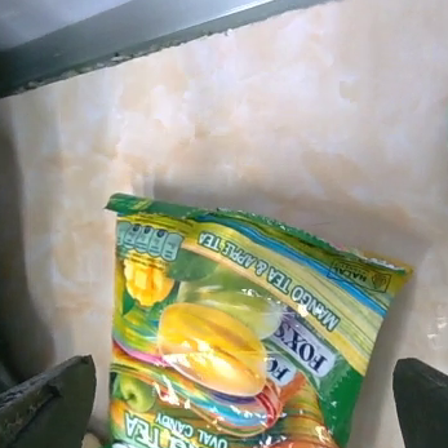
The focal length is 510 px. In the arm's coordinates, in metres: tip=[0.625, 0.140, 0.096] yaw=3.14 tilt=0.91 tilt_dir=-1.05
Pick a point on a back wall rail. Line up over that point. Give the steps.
Back wall rail: pixel (167, 31)
Spot straight below the gripper: (296, 341)
Error right in the picture: about -0.079 m
Error up in the picture: about 0.126 m
Picture right, in the arm's axes = (cos(yaw), sin(yaw)) = (cos(3.14), sin(3.14)) = (-1.000, 0.002)
Picture up, in the arm's axes = (-sin(yaw), cos(yaw)) = (-0.002, -1.000)
Move = error right * picture right + error up * picture up = -0.079 * (-1.000, 0.002) + 0.126 * (-0.002, -1.000) = (0.079, -0.126) m
Goal = tip + move = (0.625, 0.140) + (0.079, -0.126) = (0.704, 0.014) m
Length of the move = sqrt(0.079^2 + (-0.126)^2) = 0.149 m
Lined up before the move (within 0.02 m)? 0.149 >= 0.02, so no
